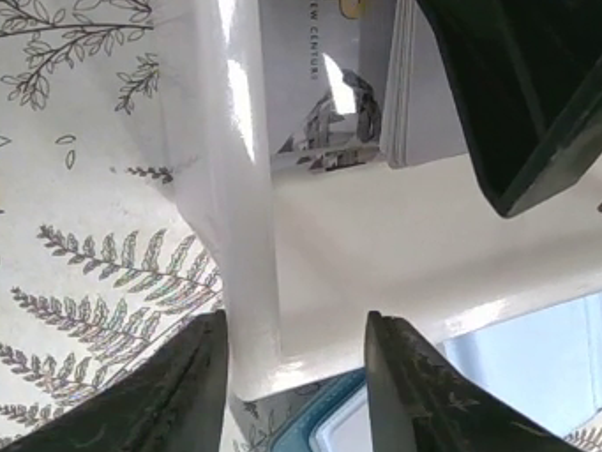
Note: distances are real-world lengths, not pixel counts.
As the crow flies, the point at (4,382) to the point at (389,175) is 125 millimetres.
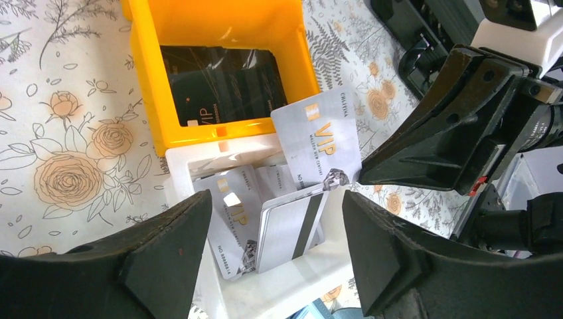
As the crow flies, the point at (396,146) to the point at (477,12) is 318 millimetres.
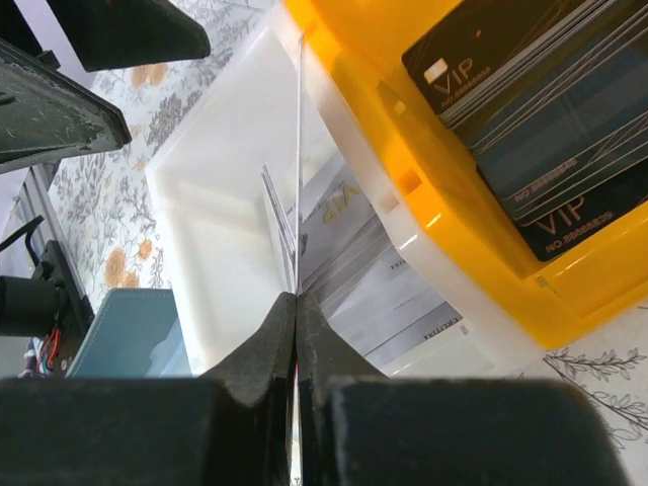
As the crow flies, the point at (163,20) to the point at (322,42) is 74 millimetres.
